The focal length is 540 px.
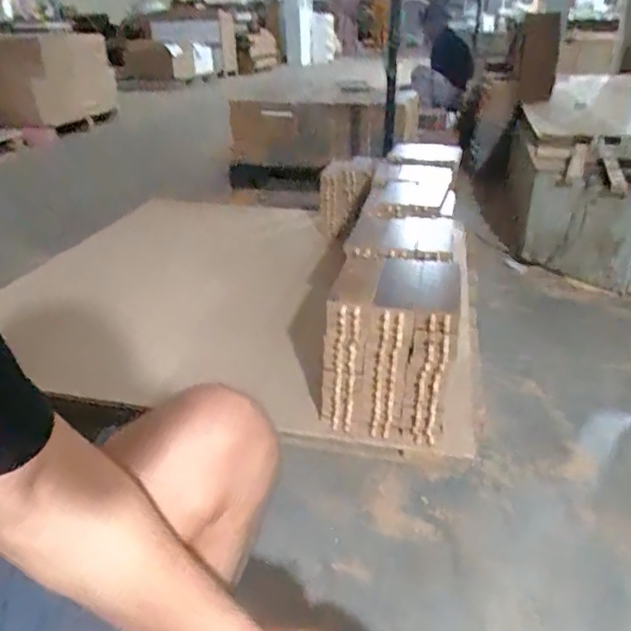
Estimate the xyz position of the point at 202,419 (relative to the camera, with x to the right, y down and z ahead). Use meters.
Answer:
(-0.100, 0.092, 0.474)

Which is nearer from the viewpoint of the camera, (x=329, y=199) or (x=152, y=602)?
(x=152, y=602)

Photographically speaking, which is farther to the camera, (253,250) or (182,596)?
(253,250)

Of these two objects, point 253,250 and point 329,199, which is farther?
point 253,250

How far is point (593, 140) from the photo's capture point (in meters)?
1.83

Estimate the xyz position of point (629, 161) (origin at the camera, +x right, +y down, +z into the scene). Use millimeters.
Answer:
(953, -469, 1627)

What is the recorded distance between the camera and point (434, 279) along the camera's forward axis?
37.53 inches

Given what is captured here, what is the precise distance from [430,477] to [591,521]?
28.1 cm

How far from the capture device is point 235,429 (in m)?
0.48

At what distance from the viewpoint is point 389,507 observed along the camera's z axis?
0.96 m

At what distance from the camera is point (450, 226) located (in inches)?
43.90

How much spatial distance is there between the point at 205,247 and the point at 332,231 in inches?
25.58

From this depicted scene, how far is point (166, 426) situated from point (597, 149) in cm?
178.1

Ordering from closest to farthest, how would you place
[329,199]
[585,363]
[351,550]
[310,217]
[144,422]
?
[144,422] < [351,550] < [585,363] < [329,199] < [310,217]

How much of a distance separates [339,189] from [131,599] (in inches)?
54.72

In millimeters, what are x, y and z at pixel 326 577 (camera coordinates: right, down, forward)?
(17, 411, 841)

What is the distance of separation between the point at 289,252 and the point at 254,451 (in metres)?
1.59

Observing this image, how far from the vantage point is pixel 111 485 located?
14.62 inches

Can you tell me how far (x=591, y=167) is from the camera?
174.3 cm

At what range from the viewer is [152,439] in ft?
1.53

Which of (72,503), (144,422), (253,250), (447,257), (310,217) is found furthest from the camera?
(253,250)

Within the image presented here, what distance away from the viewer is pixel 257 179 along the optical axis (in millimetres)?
2661

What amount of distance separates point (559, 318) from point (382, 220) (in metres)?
0.72
